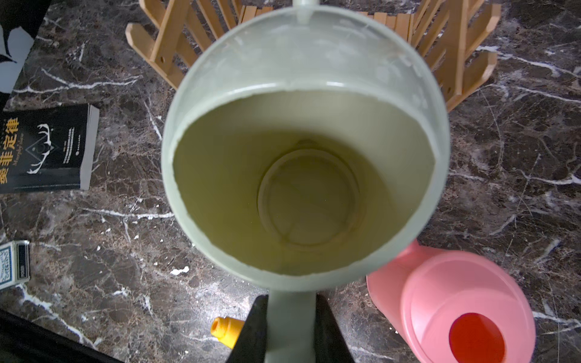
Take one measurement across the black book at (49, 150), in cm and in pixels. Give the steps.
Actual size ≈ 14.5 cm
Edges: (47, 109), (51, 190)
Size in pixels = √((51 - 47)² + (190 - 109)²) = 81 px
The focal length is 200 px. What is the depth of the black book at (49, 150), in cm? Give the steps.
Depth = focal length · actual size / size in pixels = 200 · 14.5 / 81 = 35.8 cm
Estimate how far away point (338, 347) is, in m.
0.063
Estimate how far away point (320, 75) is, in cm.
6.1
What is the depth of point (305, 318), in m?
0.077
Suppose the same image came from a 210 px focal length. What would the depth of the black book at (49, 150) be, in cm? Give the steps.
Depth = focal length · actual size / size in pixels = 210 · 14.5 / 81 = 37.6 cm
